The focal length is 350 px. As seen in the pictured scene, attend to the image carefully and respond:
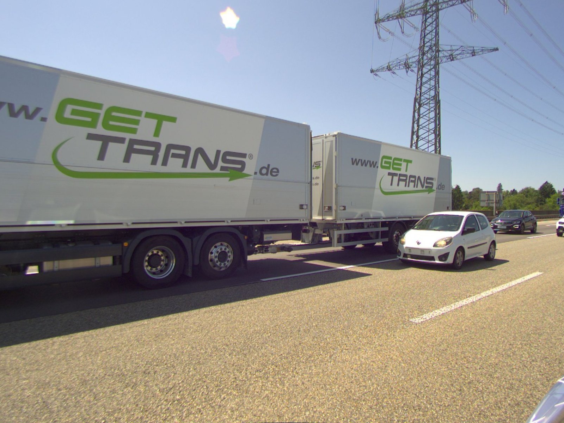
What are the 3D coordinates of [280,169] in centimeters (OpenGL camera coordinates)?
(-4, 99, -854)

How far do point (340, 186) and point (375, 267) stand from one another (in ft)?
7.73

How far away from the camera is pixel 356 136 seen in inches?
406

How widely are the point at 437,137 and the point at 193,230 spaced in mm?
77454

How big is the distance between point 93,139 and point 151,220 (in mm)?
1636

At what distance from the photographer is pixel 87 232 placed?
6423 millimetres

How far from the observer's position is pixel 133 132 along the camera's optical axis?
20.7ft

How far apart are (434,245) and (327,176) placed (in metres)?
3.38

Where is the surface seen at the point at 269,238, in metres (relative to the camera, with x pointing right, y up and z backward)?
(-0.31, -0.63, -8.58)

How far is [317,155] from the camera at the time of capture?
1044cm

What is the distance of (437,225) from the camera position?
937 centimetres

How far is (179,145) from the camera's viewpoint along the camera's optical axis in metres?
6.87

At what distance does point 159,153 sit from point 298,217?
12.3 feet

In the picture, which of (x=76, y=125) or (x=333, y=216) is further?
(x=333, y=216)

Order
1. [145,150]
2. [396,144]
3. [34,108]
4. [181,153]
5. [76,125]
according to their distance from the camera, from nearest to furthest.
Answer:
[34,108] → [76,125] → [145,150] → [181,153] → [396,144]

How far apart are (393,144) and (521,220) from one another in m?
15.5

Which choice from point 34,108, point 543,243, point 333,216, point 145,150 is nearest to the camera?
point 34,108

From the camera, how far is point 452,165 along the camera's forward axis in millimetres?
14090

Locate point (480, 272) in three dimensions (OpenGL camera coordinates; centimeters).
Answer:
(477, -141, -831)

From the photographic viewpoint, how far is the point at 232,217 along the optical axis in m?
7.61

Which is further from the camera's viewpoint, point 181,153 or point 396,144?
point 396,144

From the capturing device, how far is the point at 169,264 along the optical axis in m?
7.07

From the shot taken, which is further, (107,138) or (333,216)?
(333,216)
